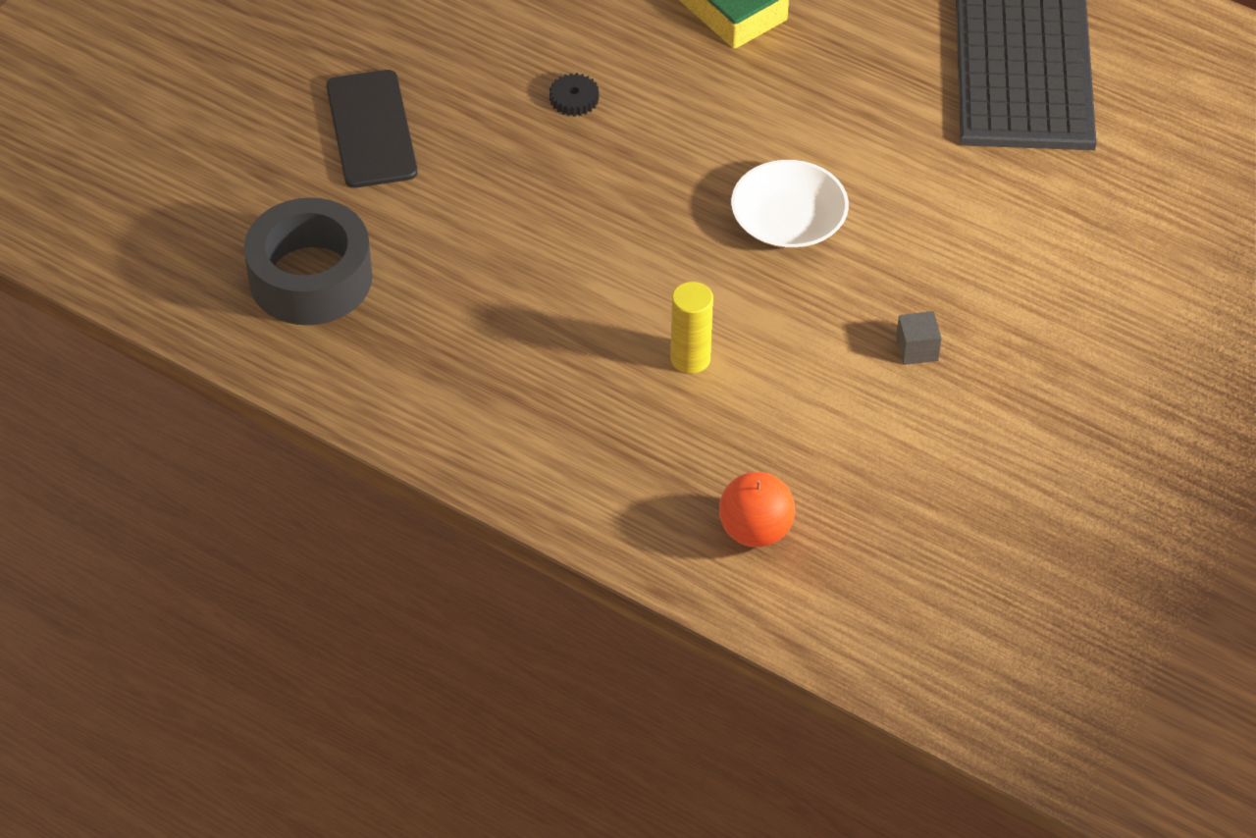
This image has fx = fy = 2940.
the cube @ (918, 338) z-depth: 2.7 metres
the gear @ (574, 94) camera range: 2.9 metres
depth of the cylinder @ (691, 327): 2.6 metres
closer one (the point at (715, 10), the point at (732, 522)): the point at (732, 522)
